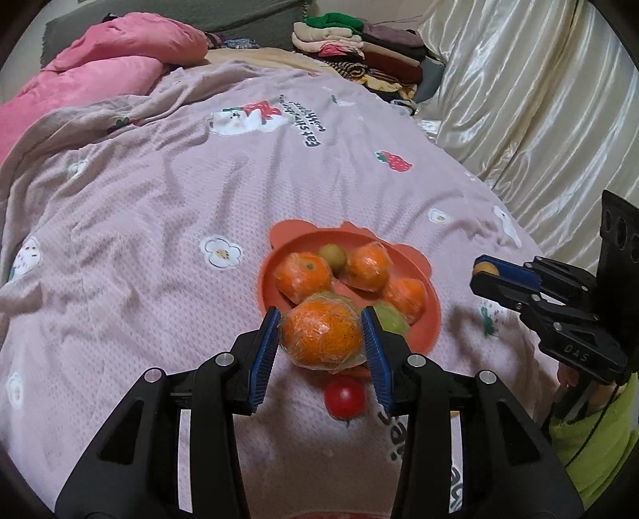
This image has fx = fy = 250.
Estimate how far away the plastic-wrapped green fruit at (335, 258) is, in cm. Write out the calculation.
Physical size: about 2.6 cm
Endpoints: (325, 245), (343, 268)
Size in pixels = sqrt((343 - 325)^2 + (268 - 245)^2) = 29 px
Distance from the camera = focal length * physical size / size in pixels = 250 * 2.6 / 29 = 22.4 cm
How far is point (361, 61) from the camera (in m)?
1.22
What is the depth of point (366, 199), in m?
0.28
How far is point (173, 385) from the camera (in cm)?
6.4
